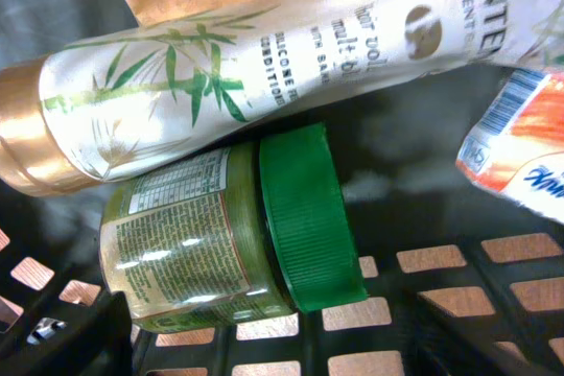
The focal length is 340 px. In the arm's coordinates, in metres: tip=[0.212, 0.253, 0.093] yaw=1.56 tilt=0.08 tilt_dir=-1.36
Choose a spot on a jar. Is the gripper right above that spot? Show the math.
Jar: pixel (228, 252)
Where the gripper would land: (264, 290)
Offset right in the picture ≈ -0.011 m
Offset up in the picture ≈ 0.012 m
Picture right, in the arm's axes = (cos(yaw), sin(yaw)) = (cos(1.56), sin(1.56)) = (0.011, 1.000)
Picture up, in the arm's axes = (-sin(yaw), cos(yaw)) = (-1.000, 0.011)
Move = offset right * picture right + offset up * picture up = -0.011 * (0.011, 1.000) + 0.012 * (-1.000, 0.011) = (-0.012, -0.011) m
Goal = tip + move = (0.212, 0.253) + (-0.012, -0.011) = (0.200, 0.242) m
Length of the move = sqrt((-0.012)^2 + (-0.011)^2) = 0.016 m
Lined up (within 0.02 m)? 0.016 < 0.02, so yes
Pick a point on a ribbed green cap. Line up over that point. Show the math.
Ribbed green cap: pixel (313, 244)
Where the gripper would land: (264, 290)
Offset right in the picture ≈ 0.014 m
Offset up in the picture ≈ 0.015 m
Picture right, in the arm's axes = (cos(yaw), sin(yaw)) = (cos(1.56), sin(1.56)) = (0.011, 1.000)
Picture up, in the arm's axes = (-sin(yaw), cos(yaw)) = (-1.000, 0.011)
Move = offset right * picture right + offset up * picture up = 0.014 * (0.011, 1.000) + 0.015 * (-1.000, 0.011) = (-0.015, 0.014) m
Goal = tip + move = (0.212, 0.253) + (-0.015, 0.014) = (0.197, 0.267) m
Length of the move = sqrt((-0.015)^2 + 0.014^2) = 0.021 m
Already lined up (within 0.02 m)? 0.021 >= 0.02, so no
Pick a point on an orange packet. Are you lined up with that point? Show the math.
Orange packet: pixel (527, 158)
Where the gripper would land: (264, 290)
Offset right in the picture ≈ 0.094 m
Offset up in the picture ≈ 0.028 m
Picture right, in the arm's axes = (cos(yaw), sin(yaw)) = (cos(1.56), sin(1.56)) = (0.011, 1.000)
Picture up, in the arm's axes = (-sin(yaw), cos(yaw)) = (-1.000, 0.011)
Move = offset right * picture right + offset up * picture up = 0.094 * (0.011, 1.000) + 0.028 * (-1.000, 0.011) = (-0.027, 0.094) m
Goal = tip + move = (0.212, 0.253) + (-0.027, 0.094) = (0.185, 0.347) m
Length of the move = sqrt((-0.027)^2 + 0.094^2) = 0.098 m
Lined up (within 0.02 m)? 0.098 >= 0.02, so no
